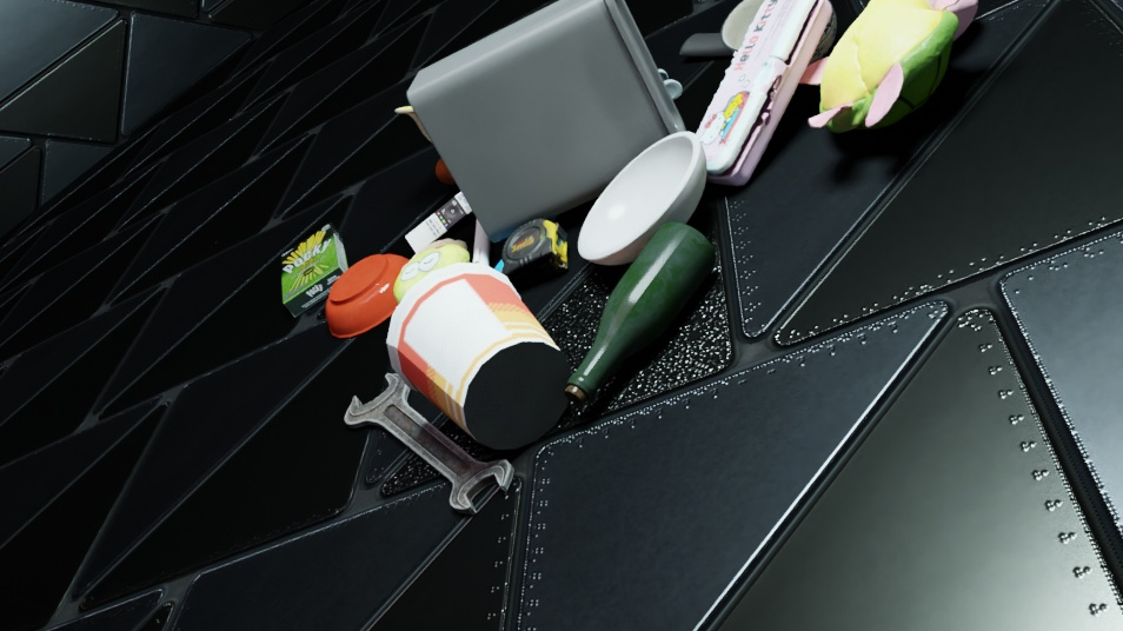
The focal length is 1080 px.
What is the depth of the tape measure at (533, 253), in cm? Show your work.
Edge pixels: (533, 219), (533, 284)
Actual size across the line of sight ≈ 6.3 cm
Size in the image = 284 − 219 = 65 px
Depth = focal length × actual size / size in the image = 1080 × 6.3 / 65 = 104.7 cm
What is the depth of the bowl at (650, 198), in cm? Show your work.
Edge pixels: (577, 250), (705, 156)
Actual size across the line of sight ≈ 14.3 cm
Size in the image = √((705 − 577)² + (250 − 156)²) = 159 px
Depth = focal length × actual size / size in the image = 1080 × 14.3 / 159 = 97.1 cm
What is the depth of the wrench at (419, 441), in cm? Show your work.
Edge pixels: (347, 407), (477, 510)
Actual size across the line of sight ≈ 14.3 cm
Size in the image = √((477 − 347)² + (510 − 407)²) = 166 px
Depth = focal length × actual size / size in the image = 1080 × 14.3 / 166 = 93.0 cm
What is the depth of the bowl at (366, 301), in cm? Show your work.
Edge pixels: (366, 257), (366, 332)
Actual size across the line of sight ≈ 8.4 cm
Size in the image = 332 − 257 = 75 px
Depth = focal length × actual size / size in the image = 1080 × 8.4 / 75 = 121.0 cm
